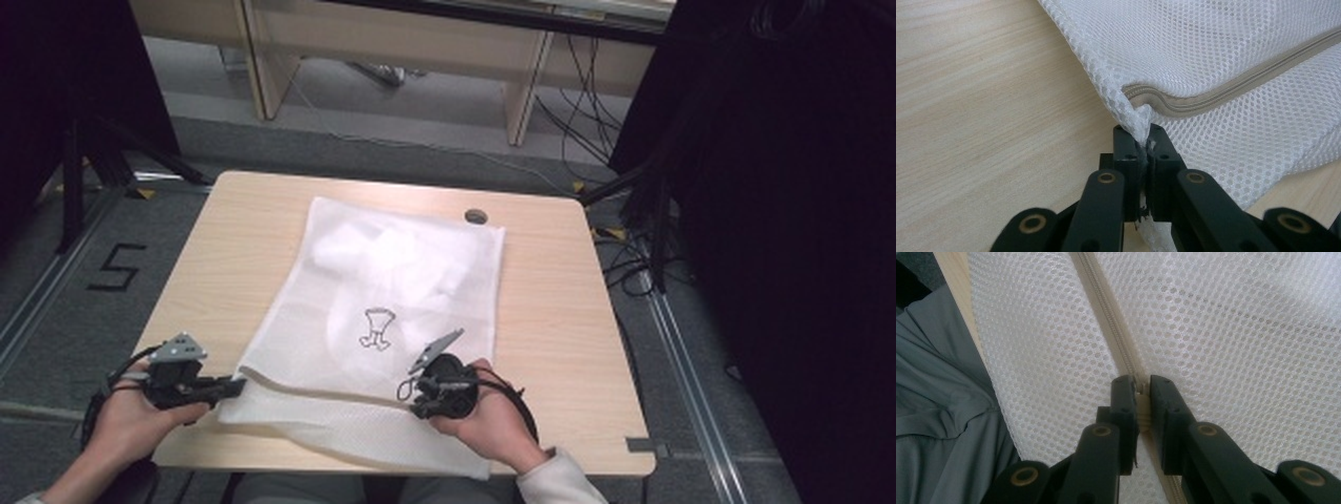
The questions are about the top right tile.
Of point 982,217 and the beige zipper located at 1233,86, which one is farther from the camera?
I think the beige zipper located at 1233,86.
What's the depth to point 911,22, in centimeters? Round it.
Looks like 14 centimeters.
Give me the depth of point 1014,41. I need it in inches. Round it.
Roughly 6 inches.
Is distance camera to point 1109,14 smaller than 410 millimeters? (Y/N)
Y
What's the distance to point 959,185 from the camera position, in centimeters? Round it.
Estimated at 11 centimeters.
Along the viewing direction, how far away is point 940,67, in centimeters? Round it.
13 centimeters, roughly.
